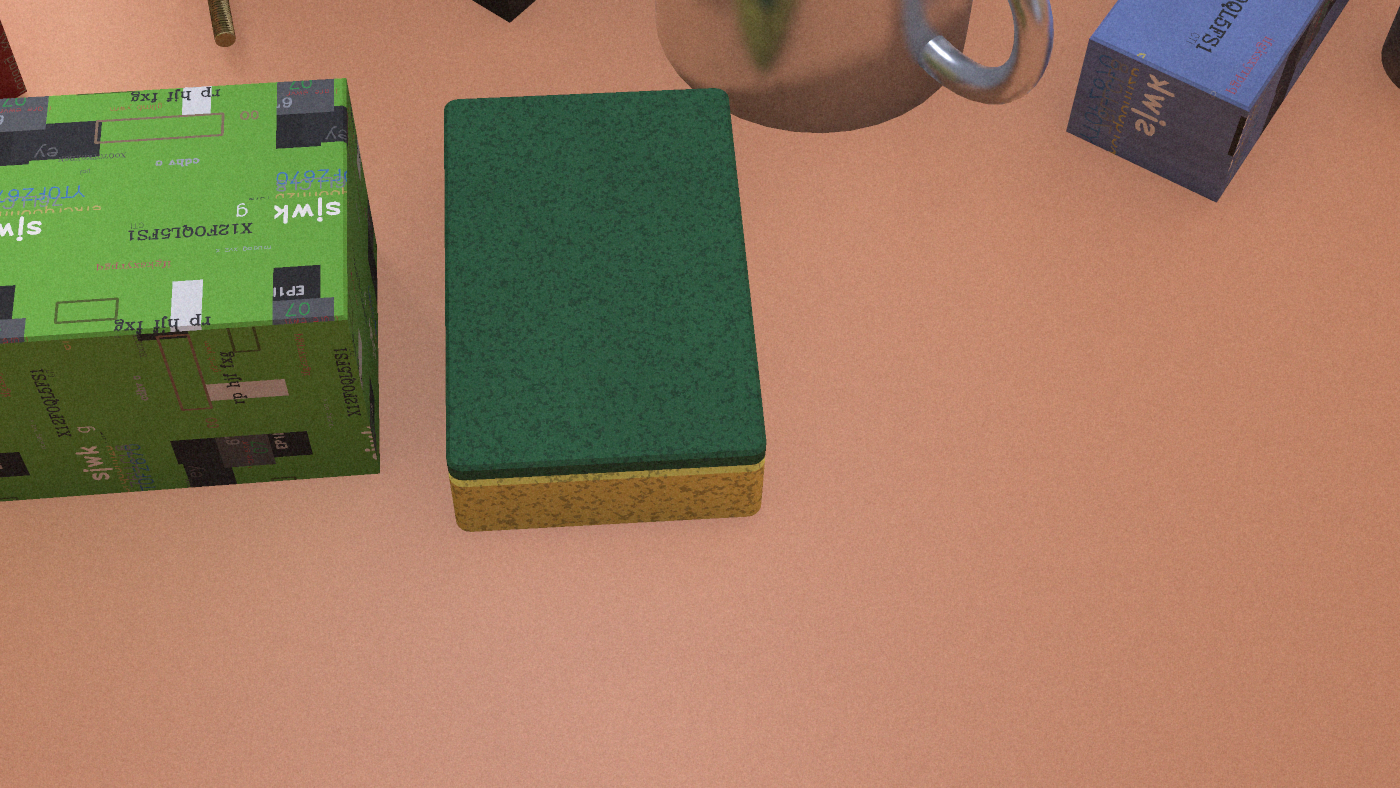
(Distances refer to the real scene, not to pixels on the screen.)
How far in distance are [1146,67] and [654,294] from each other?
14.6 centimetres

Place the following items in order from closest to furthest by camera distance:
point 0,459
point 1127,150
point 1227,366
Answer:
point 0,459
point 1227,366
point 1127,150

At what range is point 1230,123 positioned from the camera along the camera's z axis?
0.532 meters

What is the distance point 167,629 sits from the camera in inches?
18.86

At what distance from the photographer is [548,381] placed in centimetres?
48.3

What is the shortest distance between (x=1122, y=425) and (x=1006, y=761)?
9.8 cm

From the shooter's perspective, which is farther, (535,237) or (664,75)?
(664,75)

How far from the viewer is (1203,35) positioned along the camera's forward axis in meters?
0.539

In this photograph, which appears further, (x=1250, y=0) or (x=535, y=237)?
(x=1250, y=0)

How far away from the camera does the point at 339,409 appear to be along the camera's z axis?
0.478 m

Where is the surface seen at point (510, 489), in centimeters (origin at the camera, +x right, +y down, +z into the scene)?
(-4.4, 2.2, 47.8)

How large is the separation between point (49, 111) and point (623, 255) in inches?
5.49

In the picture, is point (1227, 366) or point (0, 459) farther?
point (1227, 366)

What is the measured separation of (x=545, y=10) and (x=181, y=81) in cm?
10.5

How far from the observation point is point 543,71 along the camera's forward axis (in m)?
0.579

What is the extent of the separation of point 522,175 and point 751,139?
7.8cm

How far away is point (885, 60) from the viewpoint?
0.549 meters

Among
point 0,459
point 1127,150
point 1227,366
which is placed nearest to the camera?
point 0,459

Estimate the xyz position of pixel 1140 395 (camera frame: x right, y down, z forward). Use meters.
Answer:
(0.112, 0.000, 0.521)

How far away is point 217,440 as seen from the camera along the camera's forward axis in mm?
484

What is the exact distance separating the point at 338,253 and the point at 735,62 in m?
0.143

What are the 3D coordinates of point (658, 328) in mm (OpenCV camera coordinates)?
(-10, -16, 492)

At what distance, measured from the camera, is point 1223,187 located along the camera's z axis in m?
0.553
